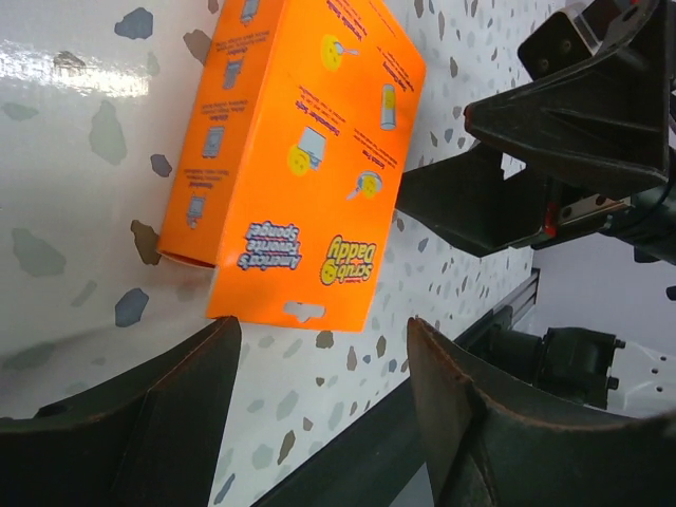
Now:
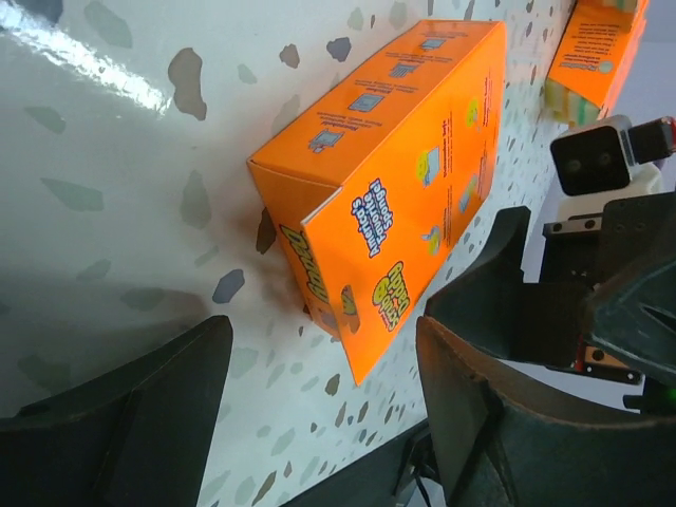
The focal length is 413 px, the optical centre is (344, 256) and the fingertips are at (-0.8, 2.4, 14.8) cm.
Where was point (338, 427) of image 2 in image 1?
[354, 369]
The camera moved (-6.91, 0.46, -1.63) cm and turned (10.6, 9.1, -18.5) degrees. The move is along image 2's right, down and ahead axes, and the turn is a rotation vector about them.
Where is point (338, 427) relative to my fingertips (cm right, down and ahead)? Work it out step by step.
Same point in image 1: (354, 369)
Lens distortion: small
Without the rotation = (354, 369) rotated by (-10.6, -9.1, 18.5) degrees = (234, 444)
Parallax in x = 234 − 338 = -104 px
Pixels from centre = 234 − 344 = -110 px
Depth = (focal length × move right − pixels from centre × move ahead) / parallax = (413 × (-6.91) − (-110) × (-1.63)) / (-104) = (-2853.83 − 179.3) / (-104) = -3033.13 / (-104) = 29.2 cm
Right of the camera = (x − centre x) × depth / focal length = (338 − 344) × 29.2 / 413 = -0.4 cm
Down from the camera = (y − centre y) × depth / focal length = (427 − 256) × 29.2 / 413 = 12.1 cm
From the fingertips = (right, down, depth) − fingertips = (-0.4, 12.1, 29.2) − (-0.8, 2.4, 14.8) = (0.4, 9.7, 14.4) cm
Between the fingers? no
